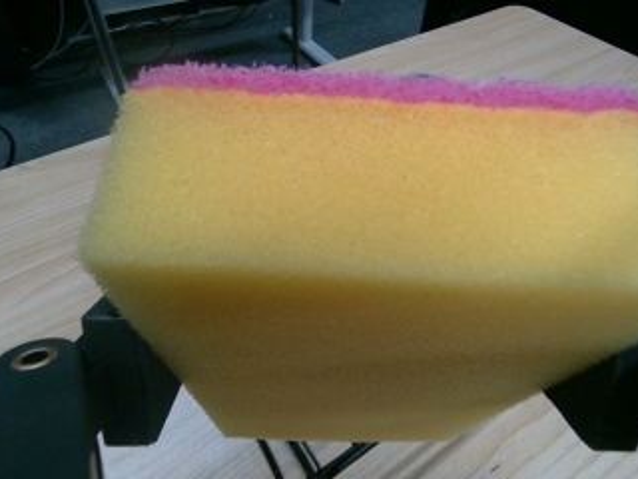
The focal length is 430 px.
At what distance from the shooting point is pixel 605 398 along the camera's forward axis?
0.072 m

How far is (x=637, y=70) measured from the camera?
1.542 feet

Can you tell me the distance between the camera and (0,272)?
26.4cm

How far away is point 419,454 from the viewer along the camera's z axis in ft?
0.704

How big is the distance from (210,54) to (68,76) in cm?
52.5

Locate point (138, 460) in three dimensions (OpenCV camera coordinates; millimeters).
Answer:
(-87, 106, 204)

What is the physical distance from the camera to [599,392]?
7.3 centimetres

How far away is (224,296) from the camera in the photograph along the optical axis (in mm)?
43

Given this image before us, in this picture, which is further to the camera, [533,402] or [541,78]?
[541,78]

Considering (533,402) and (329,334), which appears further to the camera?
(533,402)

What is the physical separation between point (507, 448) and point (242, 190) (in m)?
0.233

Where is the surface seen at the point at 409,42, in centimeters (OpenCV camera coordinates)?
(10.1, -21.9, 48.1)

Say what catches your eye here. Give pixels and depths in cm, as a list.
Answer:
- yellow-and-pink sponge [393,248]: 4.0 cm

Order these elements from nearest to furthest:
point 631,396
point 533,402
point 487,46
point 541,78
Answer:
point 631,396 < point 533,402 < point 541,78 < point 487,46

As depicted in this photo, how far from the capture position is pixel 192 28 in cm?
182.7

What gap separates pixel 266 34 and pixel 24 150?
1.060 meters

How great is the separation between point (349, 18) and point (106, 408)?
2182mm

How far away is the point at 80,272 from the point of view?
268 millimetres
